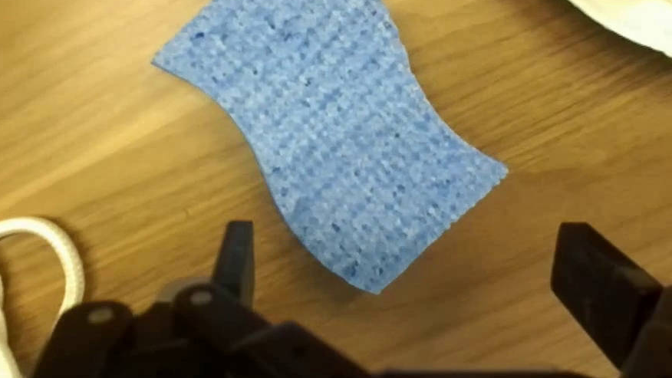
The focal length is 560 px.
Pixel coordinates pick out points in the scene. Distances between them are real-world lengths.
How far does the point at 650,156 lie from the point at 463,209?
0.079 m

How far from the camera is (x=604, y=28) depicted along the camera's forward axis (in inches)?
8.11

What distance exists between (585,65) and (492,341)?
0.356 feet

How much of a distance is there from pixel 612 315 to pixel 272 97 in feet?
0.368

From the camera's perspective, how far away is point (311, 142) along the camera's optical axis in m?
0.185

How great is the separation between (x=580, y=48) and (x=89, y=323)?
185 mm

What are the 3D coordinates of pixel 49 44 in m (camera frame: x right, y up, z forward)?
(-0.103, 0.052, 0.194)

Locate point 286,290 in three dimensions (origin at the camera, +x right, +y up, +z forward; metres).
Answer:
(-0.019, -0.039, 0.214)

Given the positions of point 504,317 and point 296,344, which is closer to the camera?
point 296,344

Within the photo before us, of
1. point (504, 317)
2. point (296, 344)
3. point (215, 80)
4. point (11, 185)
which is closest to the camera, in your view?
point (296, 344)

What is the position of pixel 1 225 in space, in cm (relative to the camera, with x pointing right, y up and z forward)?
(-12.1, -1.3, 19.7)

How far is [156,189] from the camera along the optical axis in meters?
0.205

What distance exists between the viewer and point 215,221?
8.19 inches

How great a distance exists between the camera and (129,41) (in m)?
0.195

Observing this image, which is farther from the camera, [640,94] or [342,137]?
[640,94]

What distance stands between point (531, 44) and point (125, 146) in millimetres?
152

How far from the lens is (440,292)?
218 millimetres

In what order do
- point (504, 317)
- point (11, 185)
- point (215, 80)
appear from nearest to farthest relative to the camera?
point (215, 80) → point (11, 185) → point (504, 317)

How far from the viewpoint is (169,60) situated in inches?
6.86

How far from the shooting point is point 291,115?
0.600ft

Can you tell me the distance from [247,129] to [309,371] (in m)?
0.108

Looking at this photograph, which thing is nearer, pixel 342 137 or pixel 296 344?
pixel 296 344

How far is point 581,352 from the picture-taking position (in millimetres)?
226
